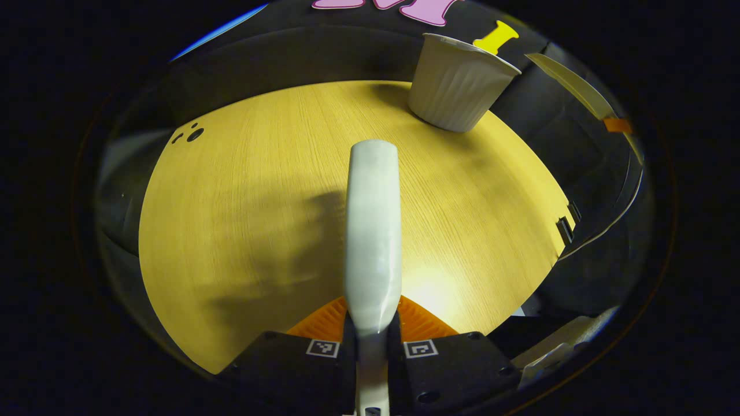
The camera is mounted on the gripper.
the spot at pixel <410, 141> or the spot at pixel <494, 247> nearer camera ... The spot at pixel <494, 247>
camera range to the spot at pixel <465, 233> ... 234 millimeters
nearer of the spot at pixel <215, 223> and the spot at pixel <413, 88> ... The spot at pixel <215, 223>
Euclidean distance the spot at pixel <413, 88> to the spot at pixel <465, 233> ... 345 millimeters
